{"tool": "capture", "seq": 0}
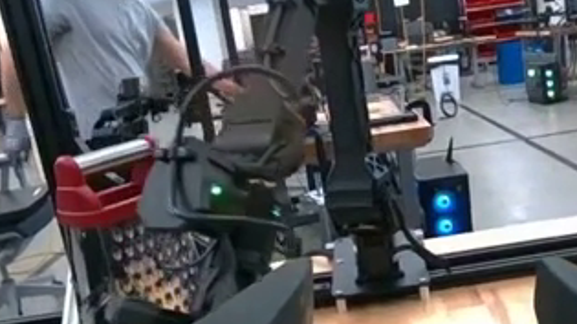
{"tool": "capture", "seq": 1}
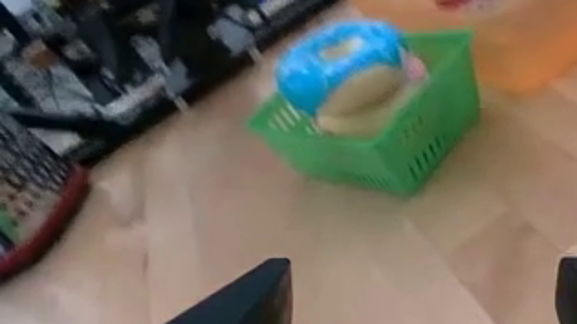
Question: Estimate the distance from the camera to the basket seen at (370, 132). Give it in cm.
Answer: Roughly 34.7 centimeters.

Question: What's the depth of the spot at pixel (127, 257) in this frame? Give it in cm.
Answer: Roughly 52.1 centimeters.

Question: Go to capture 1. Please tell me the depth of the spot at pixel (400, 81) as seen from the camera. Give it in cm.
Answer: Roughly 34.4 centimeters.

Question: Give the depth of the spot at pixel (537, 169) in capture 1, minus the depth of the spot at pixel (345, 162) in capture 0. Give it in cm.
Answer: -38.8 centimeters.

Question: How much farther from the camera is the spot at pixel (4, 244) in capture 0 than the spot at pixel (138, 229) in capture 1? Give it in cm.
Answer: 235.8 centimeters.

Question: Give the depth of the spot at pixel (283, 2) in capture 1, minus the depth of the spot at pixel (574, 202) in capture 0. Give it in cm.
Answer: -232.2 centimeters.

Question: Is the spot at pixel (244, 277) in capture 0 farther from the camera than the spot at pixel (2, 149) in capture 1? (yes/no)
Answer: No.

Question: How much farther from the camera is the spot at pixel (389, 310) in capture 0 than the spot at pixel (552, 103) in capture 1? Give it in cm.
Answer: 35.0 centimeters.

